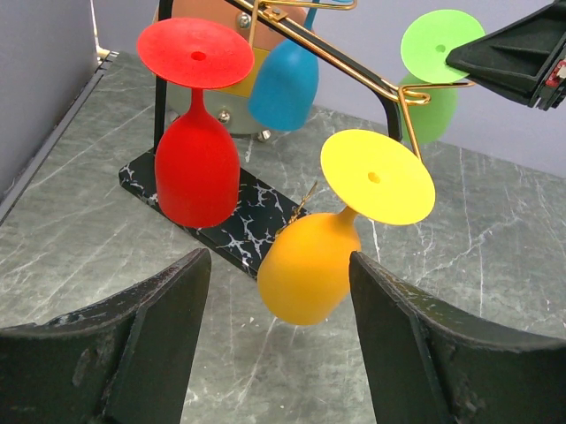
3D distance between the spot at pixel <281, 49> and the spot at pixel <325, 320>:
342mm
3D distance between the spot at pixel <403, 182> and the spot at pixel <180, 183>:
196mm
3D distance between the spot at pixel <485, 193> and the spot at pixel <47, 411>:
838mm
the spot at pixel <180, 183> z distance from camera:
315mm
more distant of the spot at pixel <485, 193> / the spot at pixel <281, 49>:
the spot at pixel <485, 193>
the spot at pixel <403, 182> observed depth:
215mm
